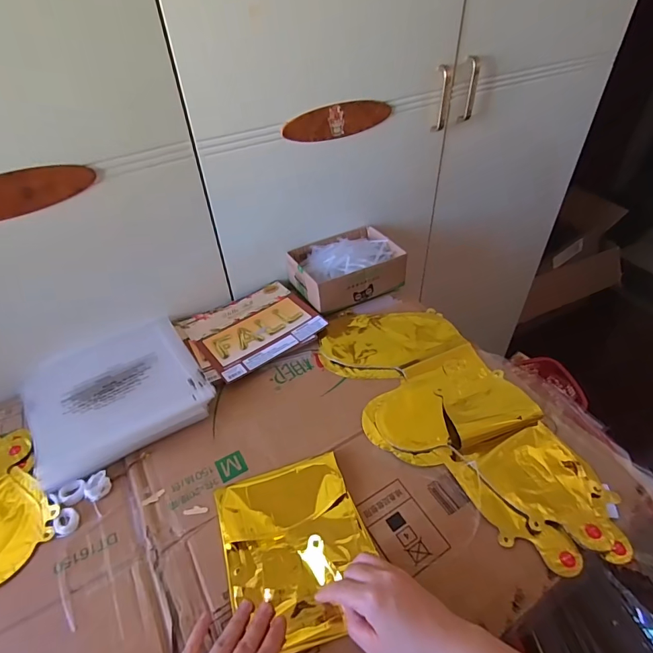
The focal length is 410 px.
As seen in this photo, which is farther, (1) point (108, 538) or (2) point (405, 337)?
(2) point (405, 337)

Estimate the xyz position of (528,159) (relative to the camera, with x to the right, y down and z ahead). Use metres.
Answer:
(0.576, -0.476, 1.169)

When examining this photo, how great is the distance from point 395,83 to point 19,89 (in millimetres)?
587

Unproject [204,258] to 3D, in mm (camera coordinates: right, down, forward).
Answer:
(-211, -117, 709)

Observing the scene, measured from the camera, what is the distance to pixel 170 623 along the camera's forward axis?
0.396 meters

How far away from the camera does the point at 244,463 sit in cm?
51.4

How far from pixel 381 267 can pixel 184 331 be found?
34.8 cm

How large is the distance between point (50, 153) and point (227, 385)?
42.1cm

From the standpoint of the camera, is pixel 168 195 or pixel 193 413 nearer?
pixel 193 413

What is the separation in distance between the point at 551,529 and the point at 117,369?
1.983 feet

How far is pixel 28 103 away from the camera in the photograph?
1.847 ft

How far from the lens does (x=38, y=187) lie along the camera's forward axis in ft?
1.600

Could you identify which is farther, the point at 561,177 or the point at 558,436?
the point at 561,177

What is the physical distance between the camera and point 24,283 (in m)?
0.549

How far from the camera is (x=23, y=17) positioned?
0.538 m

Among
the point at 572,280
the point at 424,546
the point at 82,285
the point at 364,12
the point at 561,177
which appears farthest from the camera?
the point at 572,280

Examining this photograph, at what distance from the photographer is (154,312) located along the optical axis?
0.667 meters

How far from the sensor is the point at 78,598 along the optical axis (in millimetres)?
413

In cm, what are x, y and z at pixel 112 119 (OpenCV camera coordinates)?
(-33.1, -32.1, 63.5)

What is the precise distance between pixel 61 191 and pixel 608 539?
739mm

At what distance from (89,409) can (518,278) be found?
1.283 meters

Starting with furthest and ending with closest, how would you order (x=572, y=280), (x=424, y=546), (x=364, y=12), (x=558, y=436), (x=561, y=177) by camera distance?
1. (x=572, y=280)
2. (x=561, y=177)
3. (x=364, y=12)
4. (x=558, y=436)
5. (x=424, y=546)

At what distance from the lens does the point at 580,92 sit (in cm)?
98.6
